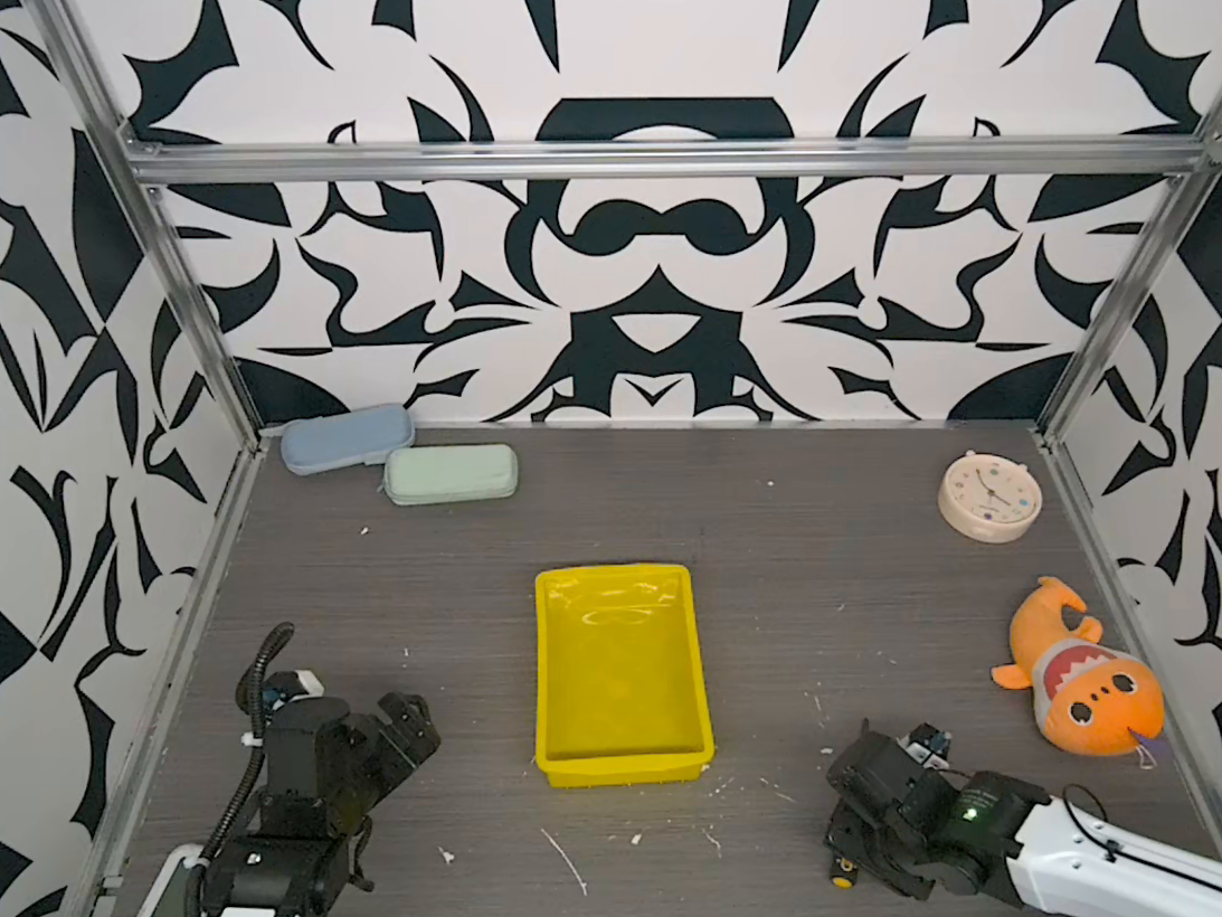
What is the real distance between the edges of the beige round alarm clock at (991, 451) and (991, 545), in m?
0.140
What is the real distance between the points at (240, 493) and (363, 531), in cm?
24.5
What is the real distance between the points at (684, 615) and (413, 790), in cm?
34.6
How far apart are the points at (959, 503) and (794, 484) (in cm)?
21.4
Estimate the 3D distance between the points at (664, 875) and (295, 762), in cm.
40.1
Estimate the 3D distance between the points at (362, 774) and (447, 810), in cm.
17.8
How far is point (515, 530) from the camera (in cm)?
113.1
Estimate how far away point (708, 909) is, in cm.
82.6
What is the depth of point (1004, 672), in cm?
97.8
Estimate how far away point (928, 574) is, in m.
1.054
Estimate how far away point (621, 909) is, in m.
0.825
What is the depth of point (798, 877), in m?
0.847
